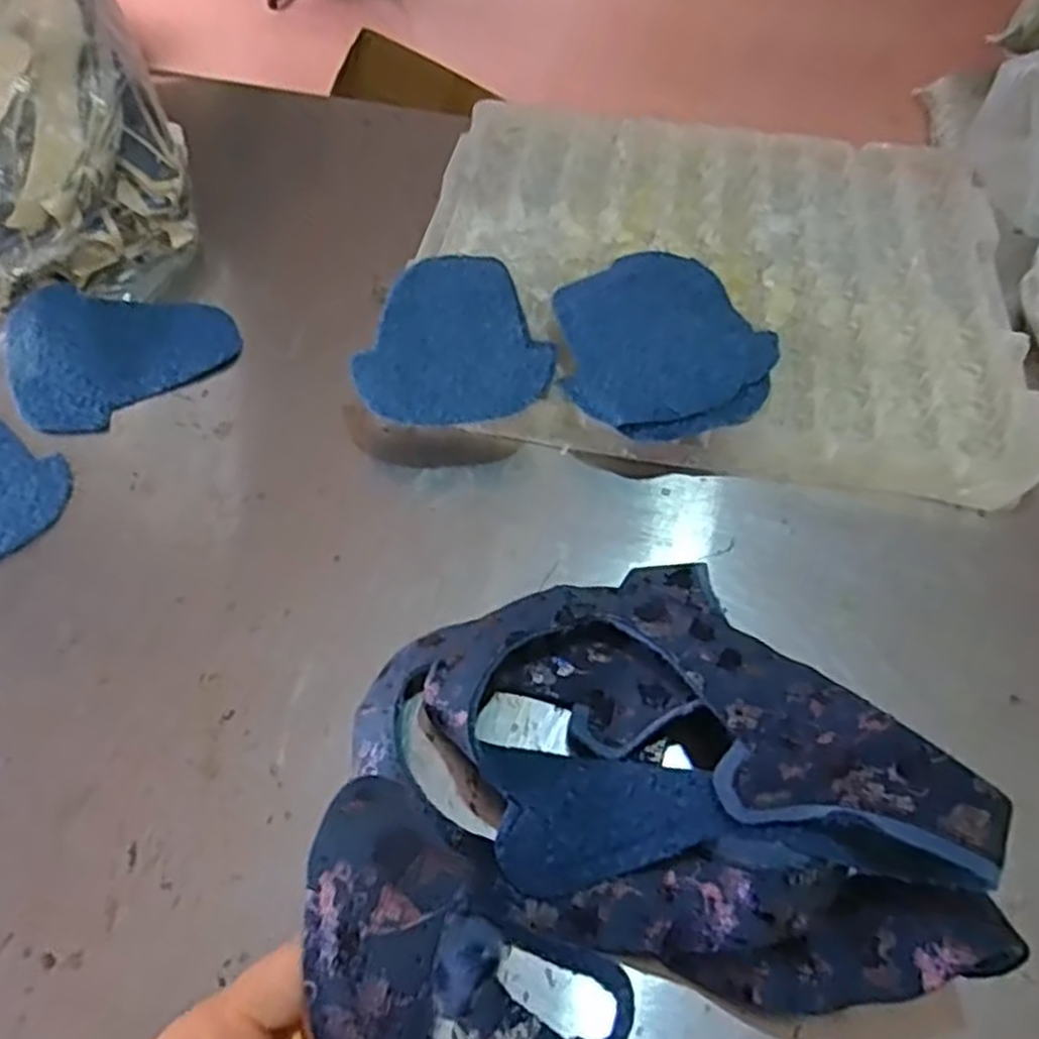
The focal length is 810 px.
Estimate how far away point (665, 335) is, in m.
0.549
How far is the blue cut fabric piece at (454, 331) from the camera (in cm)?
55.1
